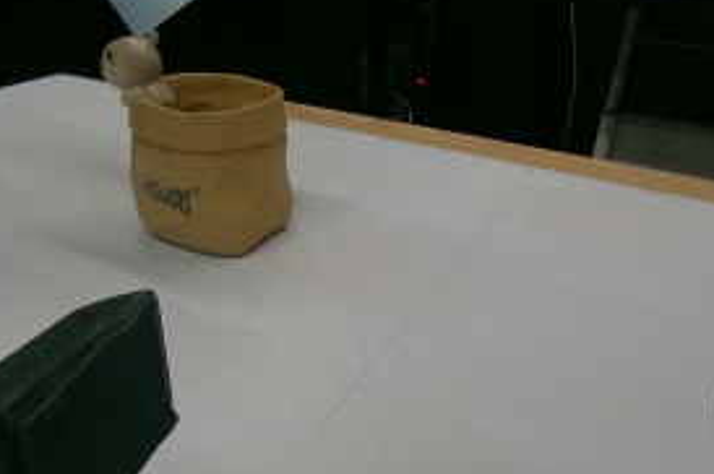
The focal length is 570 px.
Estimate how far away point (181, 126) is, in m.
0.258
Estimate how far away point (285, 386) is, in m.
0.220
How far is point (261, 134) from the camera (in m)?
0.274
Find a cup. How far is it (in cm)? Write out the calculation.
Pixel: (209, 165)
Edges: (131, 168), (284, 162)
Size in pixels = sqrt((284 - 131)^2 + (168 - 162)^2) = 153 px
Real size ≈ 7.8 cm
Distance = focal length * real size / size in pixels = 570 * 7.8 / 153 = 29.1 cm
